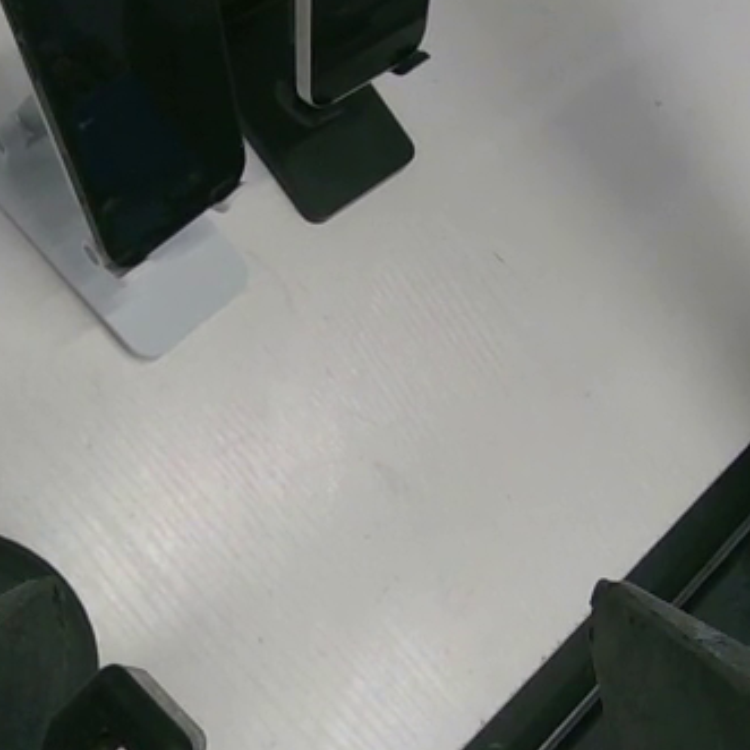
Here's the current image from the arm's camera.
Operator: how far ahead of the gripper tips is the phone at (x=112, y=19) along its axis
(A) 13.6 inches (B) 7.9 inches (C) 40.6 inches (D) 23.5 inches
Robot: B
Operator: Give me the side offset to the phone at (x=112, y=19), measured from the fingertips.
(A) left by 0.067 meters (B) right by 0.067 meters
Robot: A
